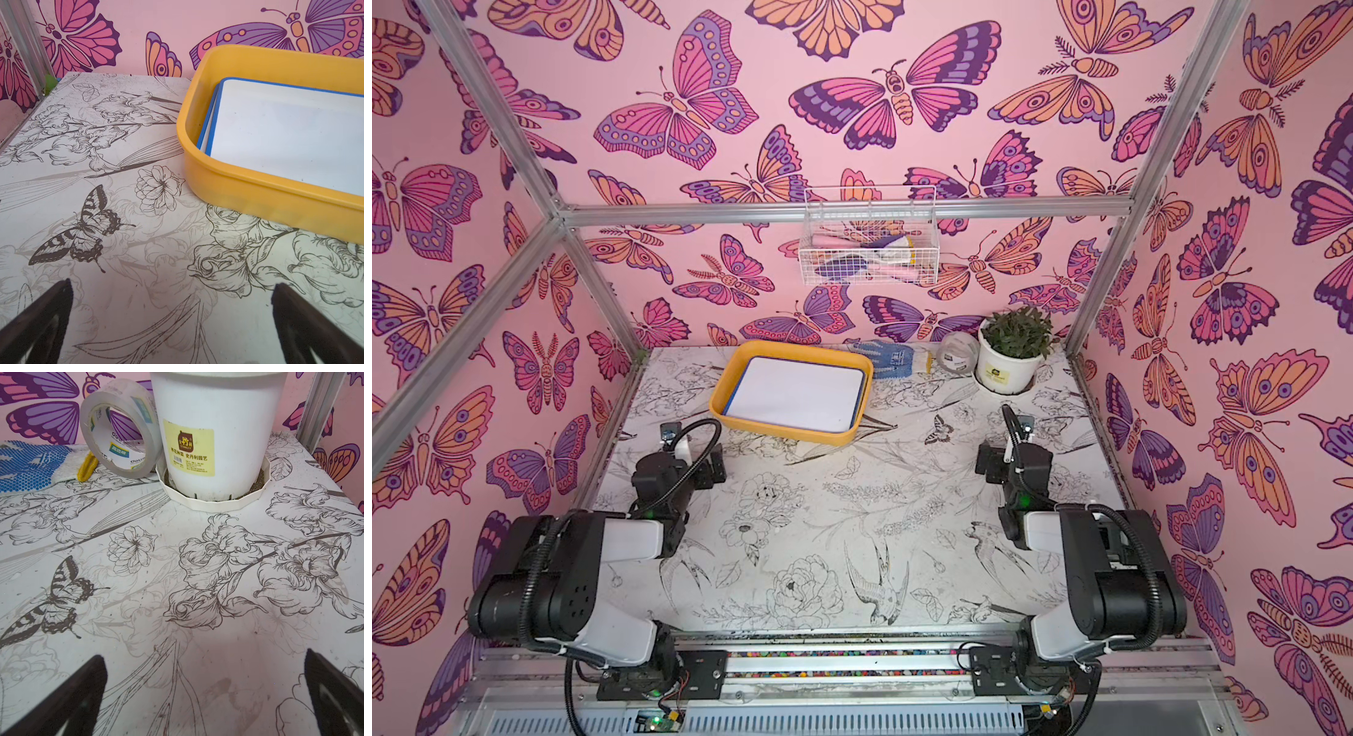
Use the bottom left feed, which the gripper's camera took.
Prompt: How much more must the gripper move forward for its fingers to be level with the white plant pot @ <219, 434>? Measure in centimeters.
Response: 16.6 cm

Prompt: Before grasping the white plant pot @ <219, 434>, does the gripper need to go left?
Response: No

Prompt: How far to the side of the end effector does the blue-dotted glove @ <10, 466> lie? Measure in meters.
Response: 0.305 m to the left

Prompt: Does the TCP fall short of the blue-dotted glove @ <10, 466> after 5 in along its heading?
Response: Yes

